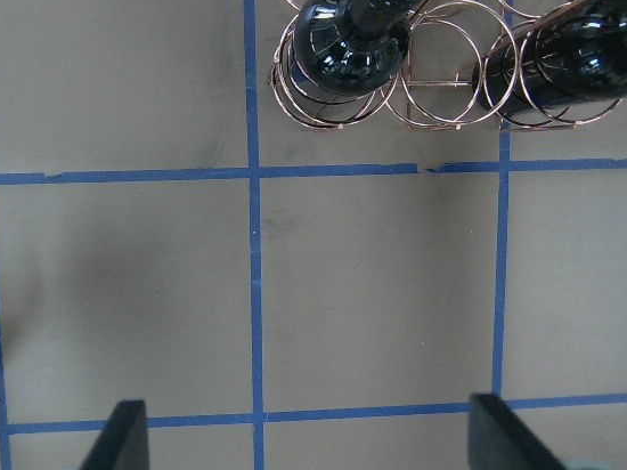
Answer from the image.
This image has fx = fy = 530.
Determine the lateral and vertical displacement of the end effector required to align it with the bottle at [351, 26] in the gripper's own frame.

34 mm to the right and 147 mm up.

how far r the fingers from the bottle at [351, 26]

204 mm.

